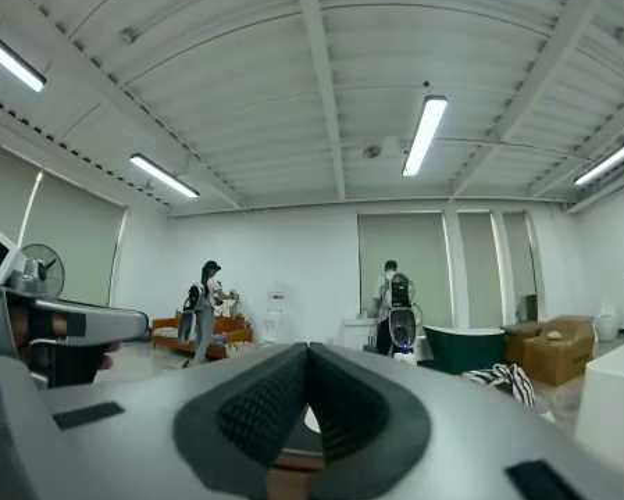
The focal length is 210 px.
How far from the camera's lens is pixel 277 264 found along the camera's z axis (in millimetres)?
3485

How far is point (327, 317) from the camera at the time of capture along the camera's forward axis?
3.173 meters

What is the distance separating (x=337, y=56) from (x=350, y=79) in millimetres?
250

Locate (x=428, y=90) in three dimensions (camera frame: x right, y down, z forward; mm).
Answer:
(1026, -1391, 1419)

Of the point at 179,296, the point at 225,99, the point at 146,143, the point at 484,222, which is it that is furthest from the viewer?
the point at 179,296

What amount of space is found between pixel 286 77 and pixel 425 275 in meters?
3.201

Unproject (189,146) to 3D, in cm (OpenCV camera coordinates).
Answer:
(-150.6, -126.6, 219.7)

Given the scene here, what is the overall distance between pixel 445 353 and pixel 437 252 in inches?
62.37

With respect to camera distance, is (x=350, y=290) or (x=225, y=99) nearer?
(x=225, y=99)

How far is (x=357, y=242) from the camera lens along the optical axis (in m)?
3.354

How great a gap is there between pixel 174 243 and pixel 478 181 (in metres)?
5.742

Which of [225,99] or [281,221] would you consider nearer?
[225,99]

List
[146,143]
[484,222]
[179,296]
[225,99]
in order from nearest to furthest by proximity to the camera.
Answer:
[225,99]
[146,143]
[484,222]
[179,296]

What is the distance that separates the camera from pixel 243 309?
3.396 m

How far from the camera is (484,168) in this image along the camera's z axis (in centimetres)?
236.6

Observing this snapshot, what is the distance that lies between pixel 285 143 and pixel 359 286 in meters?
2.298

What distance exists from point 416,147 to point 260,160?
6.107ft

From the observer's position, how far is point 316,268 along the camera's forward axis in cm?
336.8

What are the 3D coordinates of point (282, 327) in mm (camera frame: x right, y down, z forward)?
(-433, 1149, 3002)

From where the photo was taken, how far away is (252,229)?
12.151ft

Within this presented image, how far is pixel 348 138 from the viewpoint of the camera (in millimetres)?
2136

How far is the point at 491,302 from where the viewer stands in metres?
2.752

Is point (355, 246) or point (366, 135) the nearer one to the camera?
point (366, 135)
